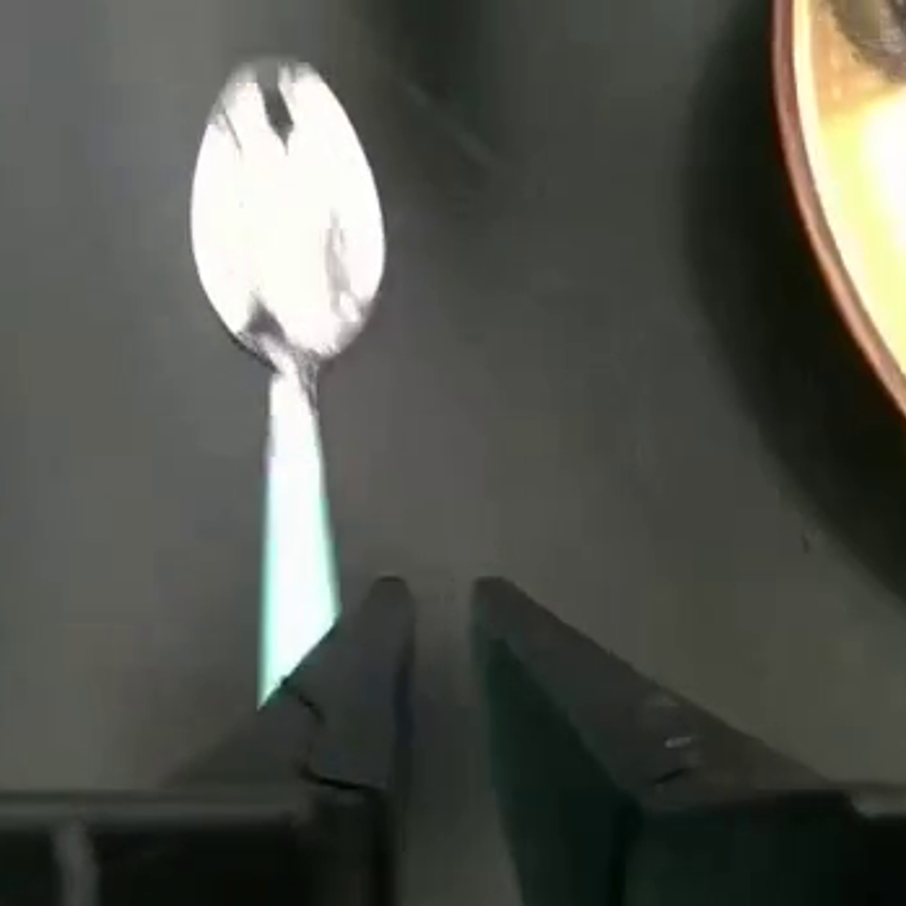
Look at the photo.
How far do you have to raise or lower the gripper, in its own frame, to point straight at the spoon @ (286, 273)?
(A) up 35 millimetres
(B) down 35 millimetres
A
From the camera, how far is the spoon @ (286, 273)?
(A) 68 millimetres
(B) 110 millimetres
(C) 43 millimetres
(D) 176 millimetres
D
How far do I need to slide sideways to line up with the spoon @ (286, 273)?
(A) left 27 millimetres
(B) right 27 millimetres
A
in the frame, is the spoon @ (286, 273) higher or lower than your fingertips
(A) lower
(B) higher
B
